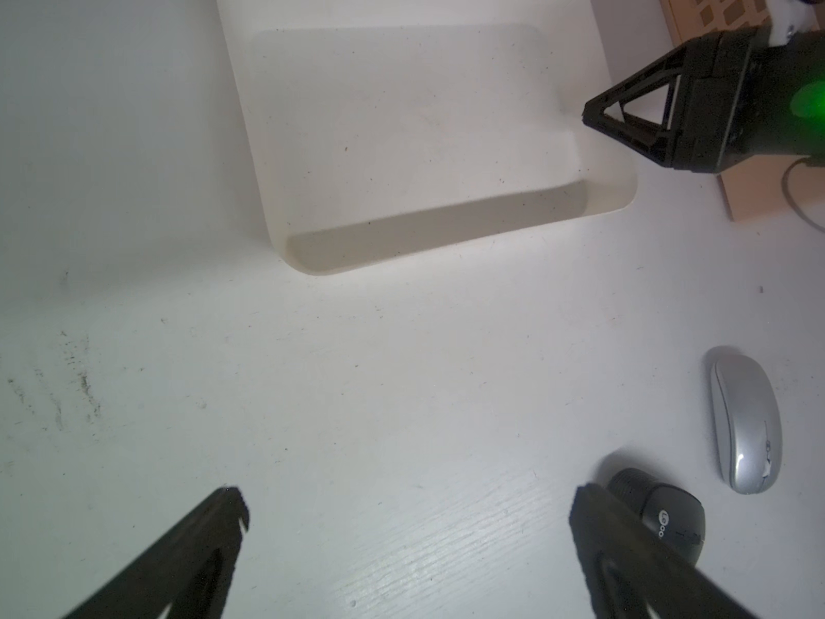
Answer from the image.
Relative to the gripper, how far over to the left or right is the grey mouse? 0.289 metres to the right
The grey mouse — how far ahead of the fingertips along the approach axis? 0.170 metres
